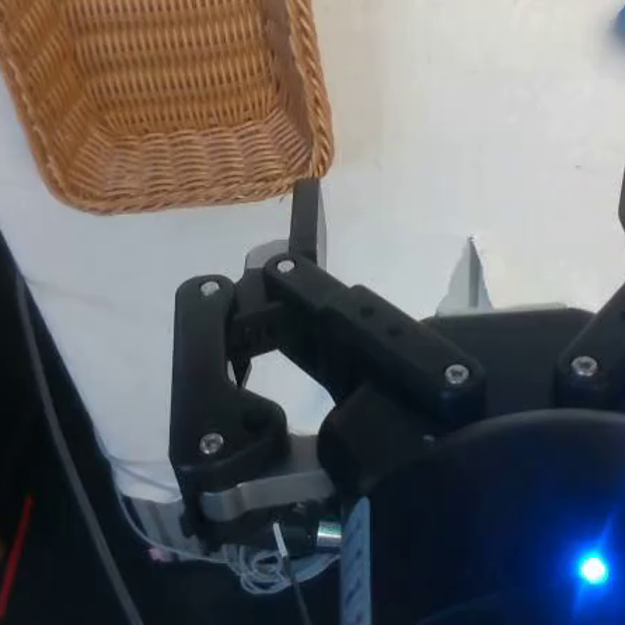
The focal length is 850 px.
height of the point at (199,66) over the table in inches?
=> 0.7
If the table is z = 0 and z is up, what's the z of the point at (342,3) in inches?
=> 0.0
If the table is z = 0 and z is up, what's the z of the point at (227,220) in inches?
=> 0.0
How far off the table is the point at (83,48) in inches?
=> 0.7
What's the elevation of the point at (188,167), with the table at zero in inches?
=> 1.6
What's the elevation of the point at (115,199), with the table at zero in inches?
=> 2.4
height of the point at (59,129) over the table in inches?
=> 2.0
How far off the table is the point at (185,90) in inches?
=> 0.7
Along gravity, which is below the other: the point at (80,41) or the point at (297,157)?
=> point at (80,41)
